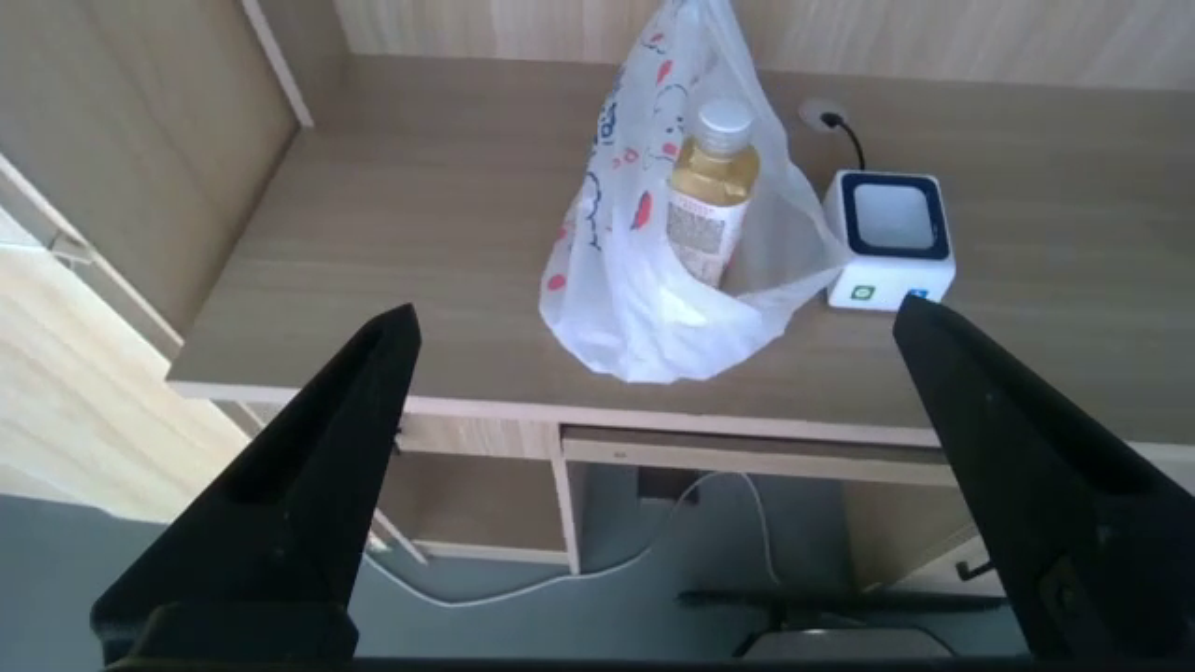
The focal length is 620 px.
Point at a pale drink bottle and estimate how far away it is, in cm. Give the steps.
Location: (706, 189)
Opposite edges: (670, 176), (750, 203)
Apparent size = √((750 - 670)² + (203 - 176)²) = 84 px
Real size ≈ 6.1 cm
Depth = focal length · real size / apparent size = 620 · 6.1 / 84 = 45.0 cm
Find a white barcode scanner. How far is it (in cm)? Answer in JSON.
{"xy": [889, 234], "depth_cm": 51.6}
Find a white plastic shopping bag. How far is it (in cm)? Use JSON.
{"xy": [654, 260], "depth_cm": 41.2}
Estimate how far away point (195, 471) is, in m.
0.829
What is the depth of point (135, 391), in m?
0.631
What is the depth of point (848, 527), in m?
1.145
